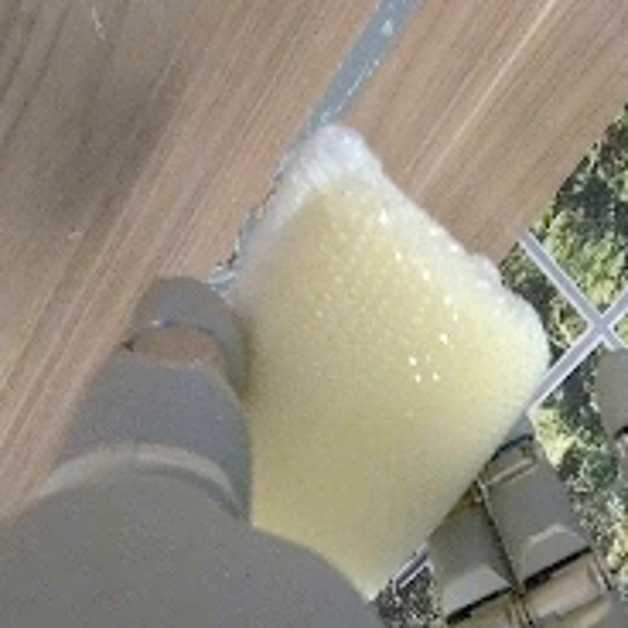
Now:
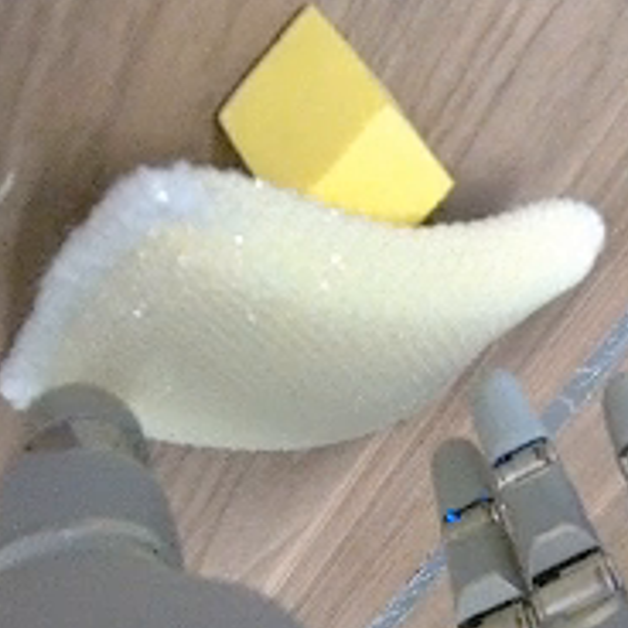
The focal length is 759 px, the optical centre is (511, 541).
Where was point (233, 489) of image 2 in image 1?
out of view
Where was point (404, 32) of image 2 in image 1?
out of view
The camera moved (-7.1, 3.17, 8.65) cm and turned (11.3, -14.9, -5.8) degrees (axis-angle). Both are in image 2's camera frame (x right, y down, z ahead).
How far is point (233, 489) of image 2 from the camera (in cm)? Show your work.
In image 1: out of view, so can't triangulate
Estimated depth ≈ 21.2 cm
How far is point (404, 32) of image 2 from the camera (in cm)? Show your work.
In image 1: out of view, so can't triangulate
Estimated depth ≈ 14.4 cm
